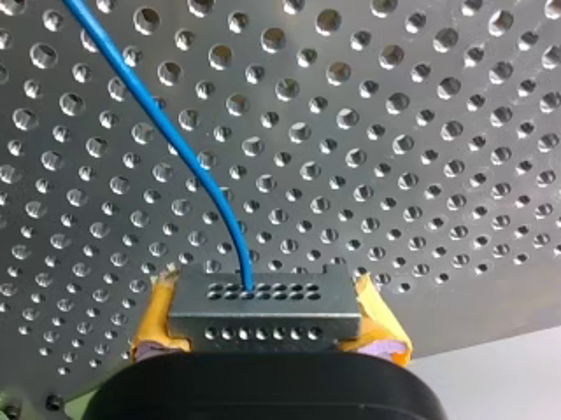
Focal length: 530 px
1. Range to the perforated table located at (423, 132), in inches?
Looks like 8.9 inches.
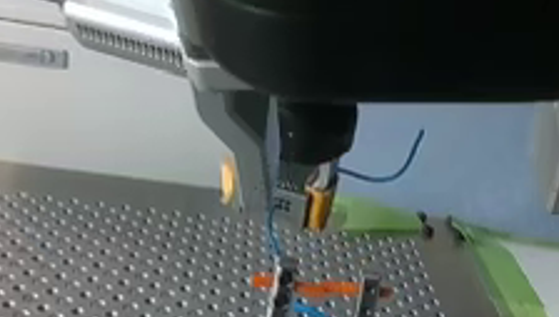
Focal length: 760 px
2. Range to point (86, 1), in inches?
Looks like 12.9 inches.
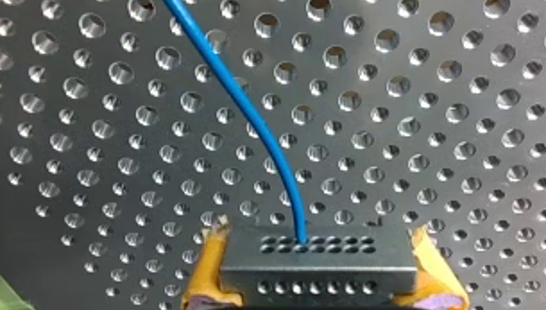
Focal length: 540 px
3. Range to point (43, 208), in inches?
Looks like 10.2 inches.
